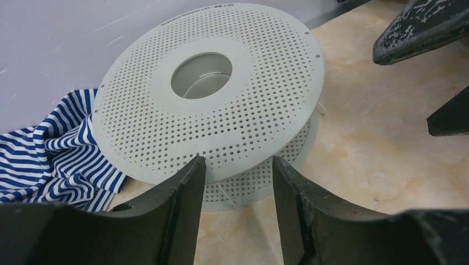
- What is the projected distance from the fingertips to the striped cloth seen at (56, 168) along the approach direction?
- 0.050 m
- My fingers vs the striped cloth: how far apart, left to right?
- left by 0.193 m
